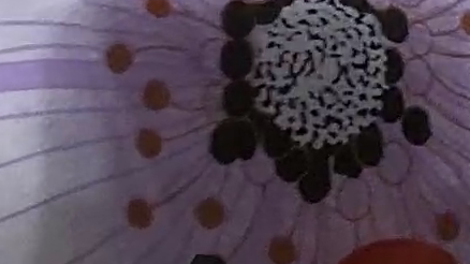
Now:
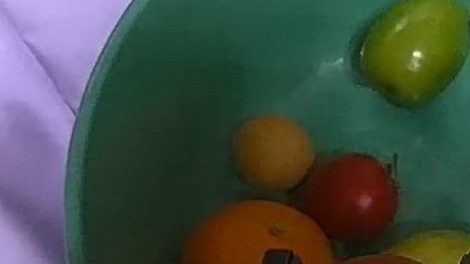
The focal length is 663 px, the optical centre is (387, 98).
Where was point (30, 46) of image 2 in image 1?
out of view
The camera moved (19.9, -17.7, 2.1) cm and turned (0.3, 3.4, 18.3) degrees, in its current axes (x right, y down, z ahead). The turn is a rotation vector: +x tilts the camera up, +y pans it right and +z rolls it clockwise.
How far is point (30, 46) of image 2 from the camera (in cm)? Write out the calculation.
Match in image 1: out of view, so can't triangulate
Depth by eye ≈ 23.8 cm
